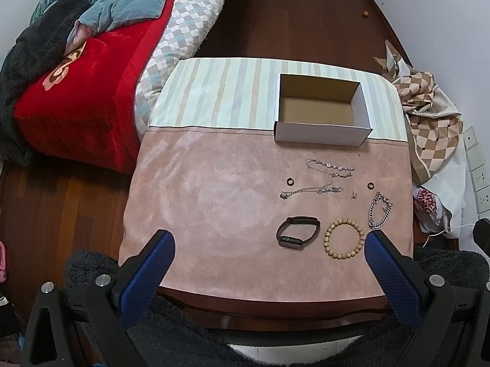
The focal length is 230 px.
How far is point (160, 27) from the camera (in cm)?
56.4
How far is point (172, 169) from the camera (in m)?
0.427
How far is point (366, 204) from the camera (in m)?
0.410
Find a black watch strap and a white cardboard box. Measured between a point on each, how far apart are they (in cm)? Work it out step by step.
Black watch strap: at (288, 242), depth ≈ 37.9 cm
White cardboard box: at (317, 109), depth ≈ 48.9 cm
Offset across the image ≈ 26.3 cm
Depth offset = 48.9 - 37.9 = 11.0 cm
Total distance = √(offset across the image² + depth offset²) = √(26.3² + 11.0²) = 28.5 cm
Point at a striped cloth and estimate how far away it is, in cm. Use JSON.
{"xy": [211, 92], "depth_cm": 50.4}
